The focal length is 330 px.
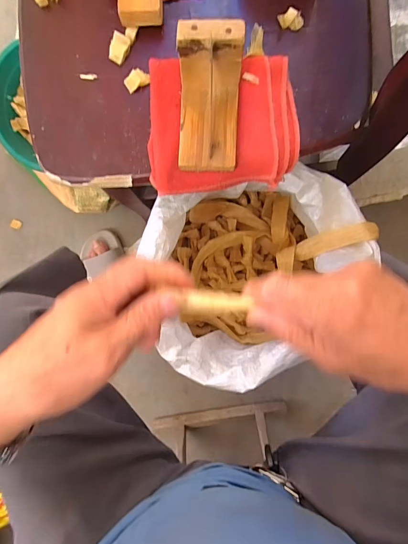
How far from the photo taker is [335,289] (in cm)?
20.8

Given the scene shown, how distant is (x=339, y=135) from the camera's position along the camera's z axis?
1.191 ft

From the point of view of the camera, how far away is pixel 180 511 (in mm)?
295

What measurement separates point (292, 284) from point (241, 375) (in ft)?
0.828

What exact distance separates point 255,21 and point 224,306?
0.327m

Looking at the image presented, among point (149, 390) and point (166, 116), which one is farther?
point (149, 390)

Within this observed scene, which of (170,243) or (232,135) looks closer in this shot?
(232,135)

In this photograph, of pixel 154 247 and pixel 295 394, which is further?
pixel 295 394

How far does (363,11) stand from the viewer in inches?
14.39

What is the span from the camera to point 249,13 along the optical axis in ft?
1.169

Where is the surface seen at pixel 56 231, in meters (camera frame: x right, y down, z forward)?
(-0.374, -0.103, 0.823)

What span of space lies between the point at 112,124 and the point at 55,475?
1.237 feet

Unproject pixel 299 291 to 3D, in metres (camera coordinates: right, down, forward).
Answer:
(0.063, 0.013, 0.212)

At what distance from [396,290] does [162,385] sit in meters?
0.679

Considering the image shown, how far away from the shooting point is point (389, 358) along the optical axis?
7.94 inches

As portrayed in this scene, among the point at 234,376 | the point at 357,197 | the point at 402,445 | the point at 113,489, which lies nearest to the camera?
the point at 402,445

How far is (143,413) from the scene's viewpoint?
78.4 cm

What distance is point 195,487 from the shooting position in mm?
341

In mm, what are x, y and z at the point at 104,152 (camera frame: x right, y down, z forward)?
(-112, -136, 369)

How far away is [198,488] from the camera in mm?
335

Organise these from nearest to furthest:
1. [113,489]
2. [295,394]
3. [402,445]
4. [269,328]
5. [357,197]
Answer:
1. [269,328]
2. [402,445]
3. [113,489]
4. [357,197]
5. [295,394]

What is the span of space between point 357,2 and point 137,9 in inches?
9.62

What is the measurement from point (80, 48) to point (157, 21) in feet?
0.310
